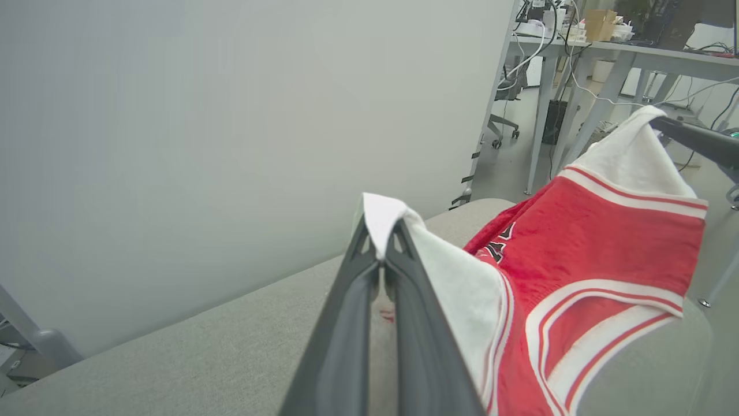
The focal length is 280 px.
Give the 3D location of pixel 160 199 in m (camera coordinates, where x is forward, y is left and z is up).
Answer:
(0.515, 0.387, -0.001)

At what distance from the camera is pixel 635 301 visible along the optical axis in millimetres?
221

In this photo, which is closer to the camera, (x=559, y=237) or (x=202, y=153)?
(x=559, y=237)

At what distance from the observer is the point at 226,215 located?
599mm

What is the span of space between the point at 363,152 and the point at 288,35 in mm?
308

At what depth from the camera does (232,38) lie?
0.460 meters

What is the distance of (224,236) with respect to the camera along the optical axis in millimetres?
618

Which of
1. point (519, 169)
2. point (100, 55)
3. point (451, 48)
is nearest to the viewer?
point (100, 55)

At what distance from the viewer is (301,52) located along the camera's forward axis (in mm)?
527

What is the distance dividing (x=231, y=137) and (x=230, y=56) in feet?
0.464

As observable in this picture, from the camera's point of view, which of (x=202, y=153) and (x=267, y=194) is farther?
(x=267, y=194)

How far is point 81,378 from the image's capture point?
0.337m

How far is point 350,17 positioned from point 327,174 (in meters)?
0.335

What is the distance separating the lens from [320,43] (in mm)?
538

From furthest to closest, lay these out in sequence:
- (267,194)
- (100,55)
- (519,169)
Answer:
(519,169) → (267,194) → (100,55)

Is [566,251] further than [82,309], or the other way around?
[82,309]

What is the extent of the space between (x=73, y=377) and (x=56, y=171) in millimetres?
303

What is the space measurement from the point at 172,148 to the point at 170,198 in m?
0.100

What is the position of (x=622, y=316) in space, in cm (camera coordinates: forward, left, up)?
(21.8, -20.5, -9.5)

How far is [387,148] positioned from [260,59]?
370 millimetres

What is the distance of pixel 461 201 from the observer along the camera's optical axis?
1.067 metres

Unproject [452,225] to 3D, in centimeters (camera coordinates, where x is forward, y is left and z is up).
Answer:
(68.2, -20.3, -6.3)

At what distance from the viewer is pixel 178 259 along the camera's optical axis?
584mm
